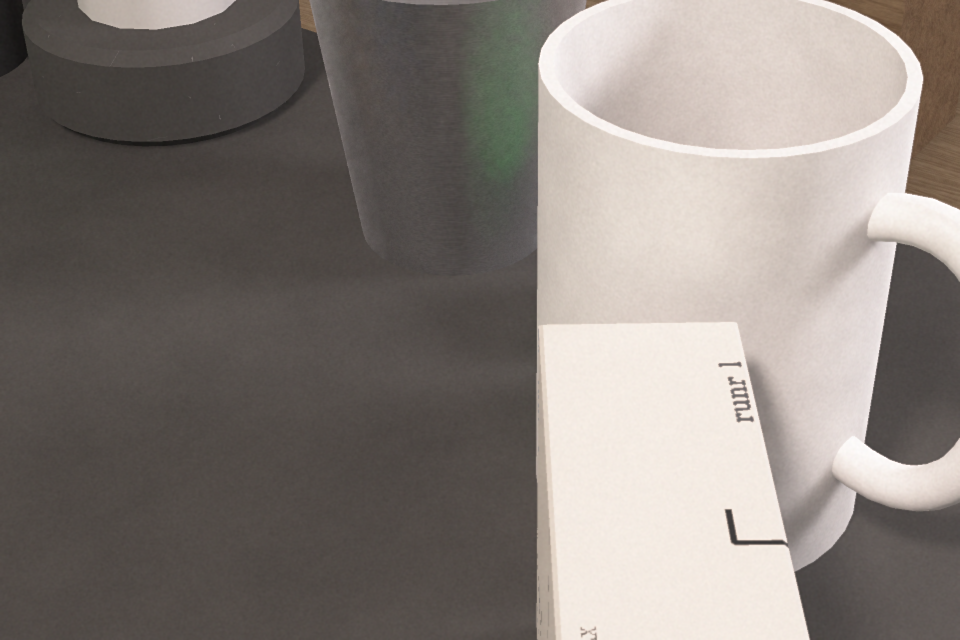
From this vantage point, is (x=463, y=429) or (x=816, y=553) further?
(x=463, y=429)

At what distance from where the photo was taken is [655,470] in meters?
0.269

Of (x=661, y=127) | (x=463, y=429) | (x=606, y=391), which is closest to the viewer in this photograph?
(x=606, y=391)

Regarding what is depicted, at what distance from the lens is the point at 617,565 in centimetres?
25.1

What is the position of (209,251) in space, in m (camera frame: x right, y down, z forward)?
(-0.081, -0.021, 0.479)

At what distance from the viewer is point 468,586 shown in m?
0.363

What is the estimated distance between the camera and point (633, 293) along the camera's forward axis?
321 millimetres

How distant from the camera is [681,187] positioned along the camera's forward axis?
0.302m

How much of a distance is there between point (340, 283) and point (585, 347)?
0.581ft

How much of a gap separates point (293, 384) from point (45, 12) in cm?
19.0

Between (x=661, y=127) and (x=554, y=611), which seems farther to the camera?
(x=661, y=127)

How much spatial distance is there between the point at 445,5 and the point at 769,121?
0.089 meters

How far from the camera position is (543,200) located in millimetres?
338

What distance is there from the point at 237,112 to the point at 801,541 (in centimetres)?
25.8

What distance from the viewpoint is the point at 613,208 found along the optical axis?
1.027 feet

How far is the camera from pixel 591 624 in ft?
0.790

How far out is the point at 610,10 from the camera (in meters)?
0.351

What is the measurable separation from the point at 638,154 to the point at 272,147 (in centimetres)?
24.9

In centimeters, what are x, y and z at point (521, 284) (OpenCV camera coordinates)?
(1.2, -1.0, 46.2)

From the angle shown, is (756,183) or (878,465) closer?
(756,183)

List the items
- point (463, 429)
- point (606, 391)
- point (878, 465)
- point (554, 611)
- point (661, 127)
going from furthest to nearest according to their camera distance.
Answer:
point (463, 429)
point (661, 127)
point (878, 465)
point (606, 391)
point (554, 611)

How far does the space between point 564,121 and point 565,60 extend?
0.109 feet

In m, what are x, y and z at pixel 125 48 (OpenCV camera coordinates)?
(-0.114, -0.087, 0.512)
